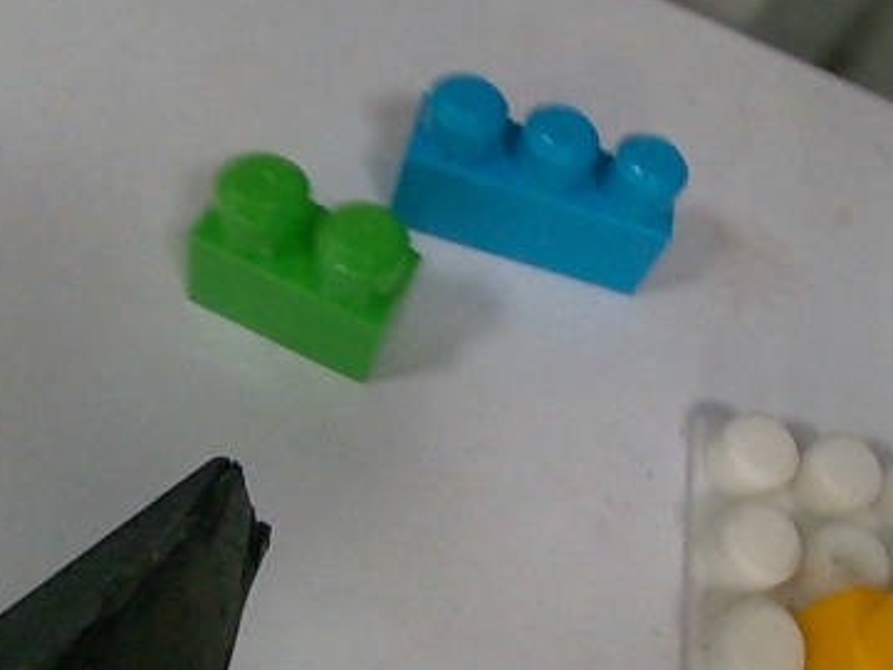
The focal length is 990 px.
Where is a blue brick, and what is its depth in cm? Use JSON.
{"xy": [533, 191], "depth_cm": 32.7}
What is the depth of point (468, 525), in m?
0.305
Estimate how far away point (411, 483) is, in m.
0.306
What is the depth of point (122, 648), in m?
0.074
